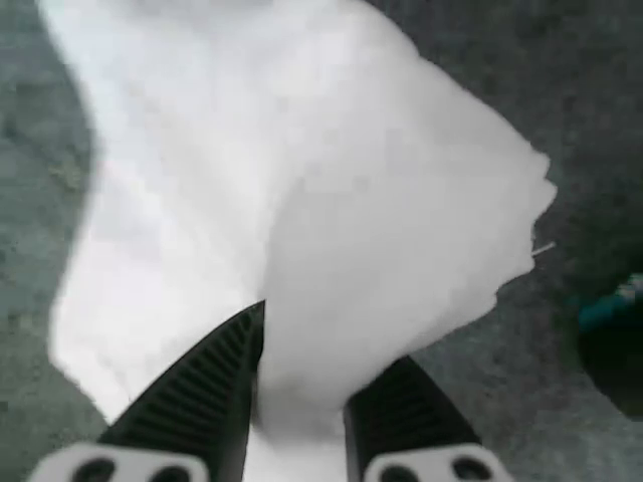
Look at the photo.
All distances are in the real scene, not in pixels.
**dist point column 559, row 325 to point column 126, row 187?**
0.194 m

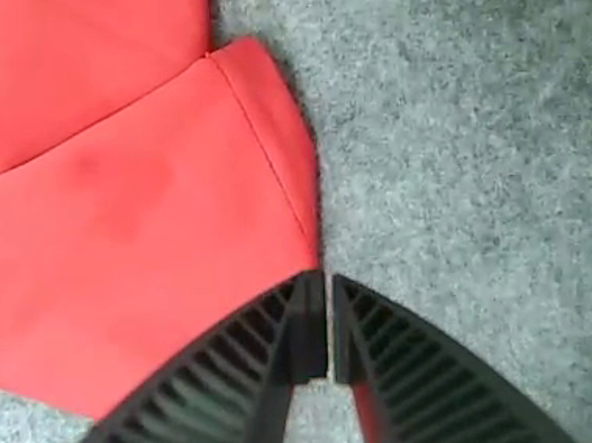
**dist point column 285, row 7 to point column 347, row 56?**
0.027 m

